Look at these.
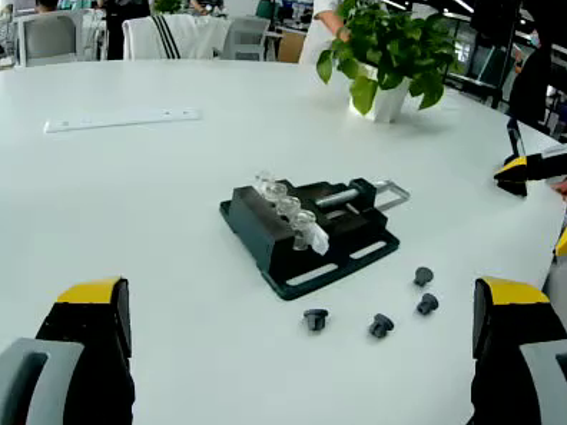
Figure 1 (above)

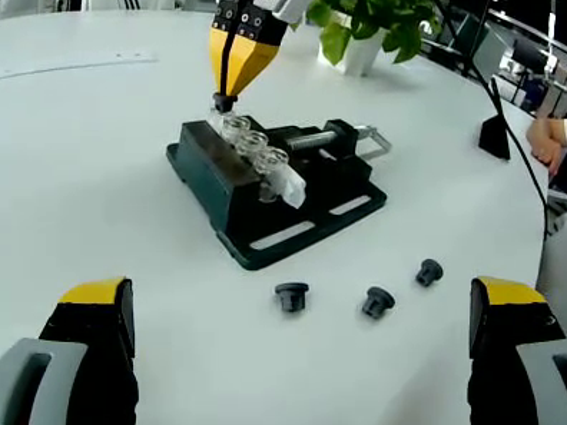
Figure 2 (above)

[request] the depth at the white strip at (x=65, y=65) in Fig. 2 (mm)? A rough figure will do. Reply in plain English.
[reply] The white strip at (x=65, y=65) in Fig. 2 has a depth from the camera of 340 mm.
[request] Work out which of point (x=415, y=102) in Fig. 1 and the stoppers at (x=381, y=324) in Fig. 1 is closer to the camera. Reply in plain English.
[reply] Point (x=415, y=102) in Fig. 1 and the stoppers at (x=381, y=324) in Fig. 1 differ in depth, and the closer of them is the stoppers at (x=381, y=324) in Fig. 1.
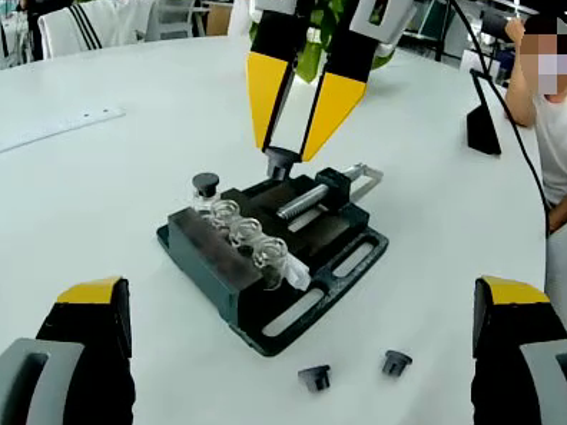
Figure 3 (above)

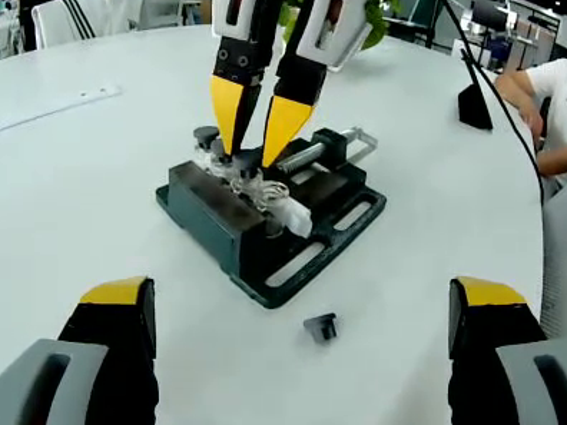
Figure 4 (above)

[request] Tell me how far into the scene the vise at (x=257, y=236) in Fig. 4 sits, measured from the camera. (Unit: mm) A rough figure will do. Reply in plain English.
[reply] The vise at (x=257, y=236) in Fig. 4 is at a depth of 179 mm.
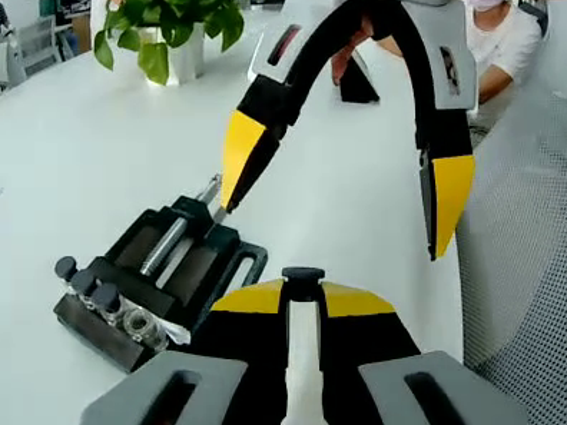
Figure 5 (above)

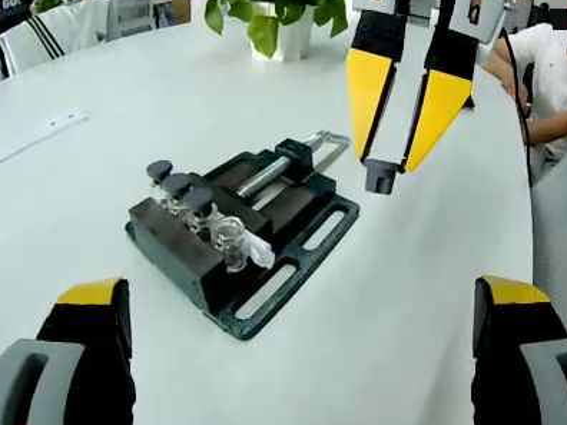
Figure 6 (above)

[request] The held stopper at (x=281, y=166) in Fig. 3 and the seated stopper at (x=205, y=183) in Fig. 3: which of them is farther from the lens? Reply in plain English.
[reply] Measured from the camera, the farther of the held stopper at (x=281, y=166) in Fig. 3 and the seated stopper at (x=205, y=183) in Fig. 3 is the seated stopper.
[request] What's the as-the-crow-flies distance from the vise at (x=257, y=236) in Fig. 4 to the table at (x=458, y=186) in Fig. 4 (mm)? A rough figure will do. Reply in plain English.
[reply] A straight line from the vise at (x=257, y=236) in Fig. 4 to the table at (x=458, y=186) in Fig. 4 would be 261 mm long.
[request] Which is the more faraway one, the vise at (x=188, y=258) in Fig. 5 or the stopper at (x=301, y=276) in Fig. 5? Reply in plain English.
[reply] Of the pair the vise at (x=188, y=258) in Fig. 5 and the stopper at (x=301, y=276) in Fig. 5, the one farther out is the vise.
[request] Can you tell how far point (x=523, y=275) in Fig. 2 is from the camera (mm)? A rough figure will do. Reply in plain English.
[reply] The distance between the lens and point (x=523, y=275) in Fig. 2 is 230 mm.
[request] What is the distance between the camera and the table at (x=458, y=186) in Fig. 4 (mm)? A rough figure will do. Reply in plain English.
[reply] The distance between the camera and the table at (x=458, y=186) in Fig. 4 comes out to 313 mm.
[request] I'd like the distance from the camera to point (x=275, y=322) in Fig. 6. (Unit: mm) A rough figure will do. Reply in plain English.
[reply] The range from the camera to point (x=275, y=322) in Fig. 6 is 191 mm.
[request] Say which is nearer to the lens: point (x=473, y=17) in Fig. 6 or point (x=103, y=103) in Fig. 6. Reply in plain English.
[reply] Between point (x=473, y=17) in Fig. 6 and point (x=103, y=103) in Fig. 6, the one closer to the camera is point (x=473, y=17) in Fig. 6.
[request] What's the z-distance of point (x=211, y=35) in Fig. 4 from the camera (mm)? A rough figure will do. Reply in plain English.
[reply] The range from the camera to point (x=211, y=35) in Fig. 4 is 876 mm.
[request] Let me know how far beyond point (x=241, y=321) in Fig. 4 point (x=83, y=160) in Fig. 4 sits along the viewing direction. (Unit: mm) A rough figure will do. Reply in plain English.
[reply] The depth of point (x=83, y=160) in Fig. 4 minus the depth of point (x=241, y=321) in Fig. 4 comes out to 93 mm.
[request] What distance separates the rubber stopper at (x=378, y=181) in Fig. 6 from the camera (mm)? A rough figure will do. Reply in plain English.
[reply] The distance between the lens and the rubber stopper at (x=378, y=181) in Fig. 6 is 134 mm.
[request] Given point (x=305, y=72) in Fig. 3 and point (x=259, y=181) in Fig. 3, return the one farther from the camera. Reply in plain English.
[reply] In terms of distance to the camera, between point (x=305, y=72) in Fig. 3 and point (x=259, y=181) in Fig. 3 the larger belongs to point (x=305, y=72) in Fig. 3.
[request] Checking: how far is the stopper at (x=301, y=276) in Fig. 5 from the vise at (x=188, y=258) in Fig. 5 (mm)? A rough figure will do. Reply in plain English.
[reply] A straight line from the stopper at (x=301, y=276) in Fig. 5 to the vise at (x=188, y=258) in Fig. 5 would be 136 mm long.
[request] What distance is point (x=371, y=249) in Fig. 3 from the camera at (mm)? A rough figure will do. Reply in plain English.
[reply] The depth at point (x=371, y=249) in Fig. 3 is 260 mm.
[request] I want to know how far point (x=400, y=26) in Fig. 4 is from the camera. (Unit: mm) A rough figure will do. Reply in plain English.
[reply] The camera is separated from point (x=400, y=26) in Fig. 4 by 1543 mm.
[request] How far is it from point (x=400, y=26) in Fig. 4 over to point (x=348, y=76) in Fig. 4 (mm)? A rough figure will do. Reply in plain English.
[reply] In the real scene, point (x=400, y=26) in Fig. 4 and point (x=348, y=76) in Fig. 4 are separated by 1383 mm, point to point.
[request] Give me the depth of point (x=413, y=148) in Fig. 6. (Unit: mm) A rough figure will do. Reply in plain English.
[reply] Point (x=413, y=148) in Fig. 6 lies at roughly 123 mm from the camera.
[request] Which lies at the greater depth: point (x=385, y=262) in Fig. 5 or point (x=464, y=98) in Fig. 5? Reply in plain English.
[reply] Of point (x=385, y=262) in Fig. 5 and point (x=464, y=98) in Fig. 5, the camera is farther from point (x=385, y=262) in Fig. 5.
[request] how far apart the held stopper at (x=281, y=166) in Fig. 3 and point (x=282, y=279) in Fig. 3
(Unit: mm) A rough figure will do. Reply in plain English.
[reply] The 3D distance between the held stopper at (x=281, y=166) in Fig. 3 and point (x=282, y=279) in Fig. 3 comes to 83 mm.
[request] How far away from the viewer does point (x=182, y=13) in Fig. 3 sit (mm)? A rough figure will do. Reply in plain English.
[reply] The depth of point (x=182, y=13) in Fig. 3 is 2503 mm.
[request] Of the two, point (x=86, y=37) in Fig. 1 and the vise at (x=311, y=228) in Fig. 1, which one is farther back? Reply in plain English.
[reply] Of the pair point (x=86, y=37) in Fig. 1 and the vise at (x=311, y=228) in Fig. 1, the one farther out is point (x=86, y=37) in Fig. 1.
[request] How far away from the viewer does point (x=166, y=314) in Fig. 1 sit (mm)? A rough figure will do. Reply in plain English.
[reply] From the lens, point (x=166, y=314) in Fig. 1 is about 215 mm away.
